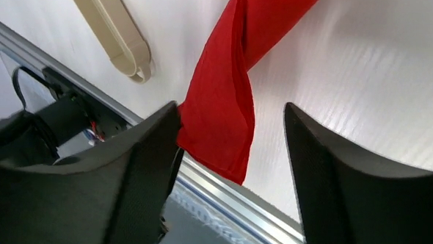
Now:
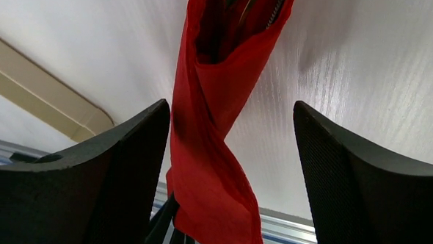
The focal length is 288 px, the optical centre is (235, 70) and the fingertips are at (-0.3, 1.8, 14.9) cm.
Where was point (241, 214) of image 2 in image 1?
[239, 130]
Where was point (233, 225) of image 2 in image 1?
[229, 138]
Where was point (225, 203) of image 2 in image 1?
[228, 120]
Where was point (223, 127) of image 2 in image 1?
[250, 57]
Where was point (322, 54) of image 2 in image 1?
[354, 41]
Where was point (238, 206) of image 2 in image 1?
[240, 120]
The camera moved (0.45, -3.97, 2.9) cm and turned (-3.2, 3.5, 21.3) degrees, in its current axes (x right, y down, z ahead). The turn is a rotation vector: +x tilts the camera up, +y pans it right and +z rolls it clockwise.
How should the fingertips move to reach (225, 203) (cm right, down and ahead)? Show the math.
Match in image 1: (228, 120)
Lens distortion: small
With the camera's turn undone = (228, 120) rotated by (3.2, -3.5, -21.3) degrees = (226, 106)
Parallax in y = 106 - 203 = -97 px
Pixels from centre = 106 - 70 = 36 px
Depth = (focal length * move down - pixels from centre * move ahead) / parallax = (288 * (-3.97) - 36 * 2.9) / (-97) = (-1143.36 - 104.4) / (-97) = -1247.76 / (-97) = 12.9 cm
Right of the camera = (x - centre x) * depth / focal length = (225 - 235) * 12.9 / 288 = -0.4 cm
Down from the camera = (y - centre y) * depth / focal length = (203 - 70) * 12.9 / 288 = 6.0 cm
Offset = (right, down, depth) - fingertips = (-0.4, 6.0, 12.9) - (-0.3, 1.8, 14.9) = (-0.1, 4.2, -2.0) cm
Would closing now pinch that exact spot? maybe
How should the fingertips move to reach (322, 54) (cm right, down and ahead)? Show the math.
Match in image 1: (354, 41)
Lens distortion: small
With the camera's turn undone = (354, 41) rotated by (3.2, -3.5, -21.3) degrees = (314, -12)
Parallax in y = -12 - 54 = -66 px
Pixels from centre = -12 - 70 = -82 px
Depth = (focal length * move down - pixels from centre * move ahead) / parallax = (288 * (-3.97) - (-82) * 2.9) / (-66) = (-1143.36 - (-237.8)) / (-66) = -905.56 / (-66) = 13.7 cm
Right of the camera = (x - centre x) * depth / focal length = (322 - 235) * 13.7 / 288 = 4.1 cm
Down from the camera = (y - centre y) * depth / focal length = (54 - 70) * 13.7 / 288 = -0.8 cm
Offset = (right, down, depth) - fingertips = (4.1, -0.8, 13.7) - (-0.3, 1.8, 14.9) = (4.4, -2.6, -1.2) cm
Would closing now pinch that exact spot? no
